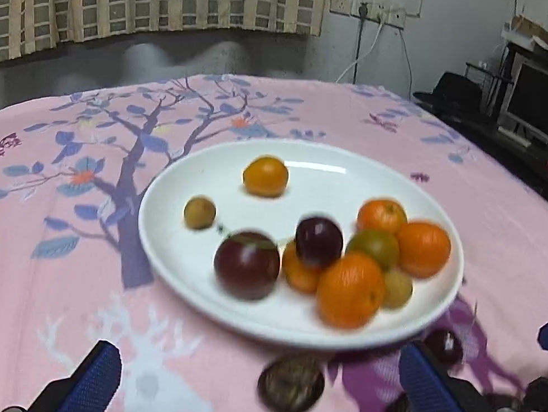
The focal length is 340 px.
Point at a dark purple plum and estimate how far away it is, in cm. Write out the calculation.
Location: (318, 238)
Edge pixels: (315, 216), (322, 267)
Size in the image = sqrt((322 - 315)**2 + (267 - 216)**2) = 51 px
True size ~ 2.9 cm
Distance = focal length * true size / size in the image = 340 * 2.9 / 51 = 19.3 cm
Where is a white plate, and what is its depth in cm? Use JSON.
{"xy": [330, 180], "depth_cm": 34.5}
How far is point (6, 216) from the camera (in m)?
0.27
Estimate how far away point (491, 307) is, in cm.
23.9
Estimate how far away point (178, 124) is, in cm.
43.8
